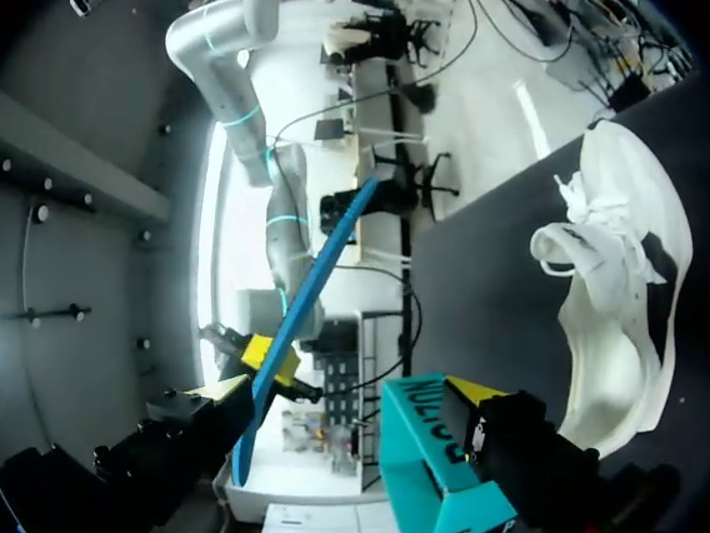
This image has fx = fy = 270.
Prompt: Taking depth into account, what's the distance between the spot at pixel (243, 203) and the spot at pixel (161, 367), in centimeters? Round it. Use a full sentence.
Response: The real-world distance between the spot at pixel (243, 203) and the spot at pixel (161, 367) is approximately 237 cm.

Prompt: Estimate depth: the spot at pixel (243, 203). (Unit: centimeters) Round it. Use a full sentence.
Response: The camera is separated from the spot at pixel (243, 203) by 313 cm.

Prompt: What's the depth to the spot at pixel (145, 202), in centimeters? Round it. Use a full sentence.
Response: The range from the camera to the spot at pixel (145, 202) is 205 cm.

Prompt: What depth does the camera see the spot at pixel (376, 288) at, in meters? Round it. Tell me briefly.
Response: The depth of the spot at pixel (376, 288) is 3.18 m.

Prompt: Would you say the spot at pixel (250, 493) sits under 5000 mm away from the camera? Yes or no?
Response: yes

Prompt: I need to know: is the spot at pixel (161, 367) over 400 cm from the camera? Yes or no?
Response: no

